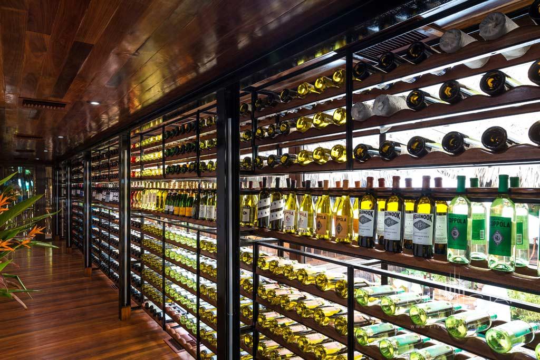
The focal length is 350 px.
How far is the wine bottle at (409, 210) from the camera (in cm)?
142.7
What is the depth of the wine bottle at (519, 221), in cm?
116.1
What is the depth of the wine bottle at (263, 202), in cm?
231.1
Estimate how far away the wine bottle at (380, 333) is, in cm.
161.1
